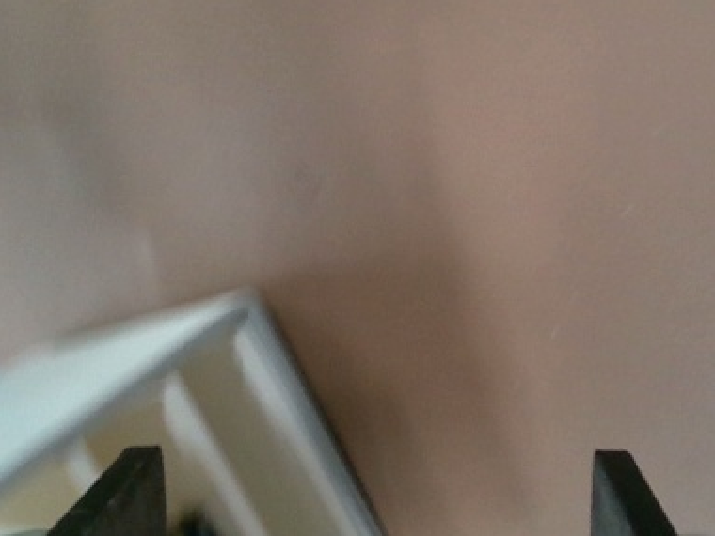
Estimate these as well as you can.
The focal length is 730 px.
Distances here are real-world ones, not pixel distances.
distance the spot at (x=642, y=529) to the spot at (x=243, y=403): 43.6 centimetres
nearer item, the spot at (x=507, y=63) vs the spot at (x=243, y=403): The spot at (x=507, y=63)
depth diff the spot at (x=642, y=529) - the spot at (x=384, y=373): -37.0 centimetres
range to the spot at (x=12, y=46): 58.1 centimetres
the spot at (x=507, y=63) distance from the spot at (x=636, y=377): 17.6 centimetres
